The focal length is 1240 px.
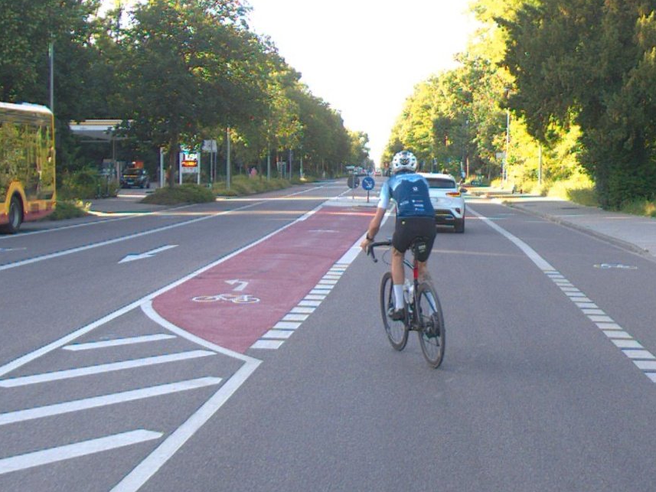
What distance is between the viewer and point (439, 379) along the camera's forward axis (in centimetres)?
939

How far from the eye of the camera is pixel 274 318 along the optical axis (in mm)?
13149

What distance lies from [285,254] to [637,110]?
23.8m

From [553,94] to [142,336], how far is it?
35879mm

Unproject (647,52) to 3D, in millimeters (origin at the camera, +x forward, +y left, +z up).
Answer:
(42323, -11213, 6471)

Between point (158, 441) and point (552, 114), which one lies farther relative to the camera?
point (552, 114)

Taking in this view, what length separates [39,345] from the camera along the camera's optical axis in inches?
434

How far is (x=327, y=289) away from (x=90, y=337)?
16.8ft

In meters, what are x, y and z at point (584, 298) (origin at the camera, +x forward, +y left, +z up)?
(15.88, -3.32, -0.65)

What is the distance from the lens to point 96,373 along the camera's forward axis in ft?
31.6

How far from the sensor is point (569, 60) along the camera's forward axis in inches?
1726

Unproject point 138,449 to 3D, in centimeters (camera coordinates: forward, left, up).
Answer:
(711, 104, -107)

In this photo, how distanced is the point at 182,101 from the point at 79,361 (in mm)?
49359

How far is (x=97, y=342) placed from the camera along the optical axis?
36.9 ft

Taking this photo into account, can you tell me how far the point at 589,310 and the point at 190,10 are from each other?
49455 millimetres

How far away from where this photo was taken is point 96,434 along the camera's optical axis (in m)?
7.45

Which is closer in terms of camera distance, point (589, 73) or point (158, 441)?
point (158, 441)

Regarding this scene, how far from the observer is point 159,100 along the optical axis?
60998 millimetres

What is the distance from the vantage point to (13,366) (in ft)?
32.5

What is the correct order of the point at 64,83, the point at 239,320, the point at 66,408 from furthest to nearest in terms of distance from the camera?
the point at 64,83 → the point at 239,320 → the point at 66,408

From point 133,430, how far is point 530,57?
130 ft

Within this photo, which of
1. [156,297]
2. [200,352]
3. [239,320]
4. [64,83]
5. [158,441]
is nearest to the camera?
[158,441]

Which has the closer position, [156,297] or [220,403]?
[220,403]
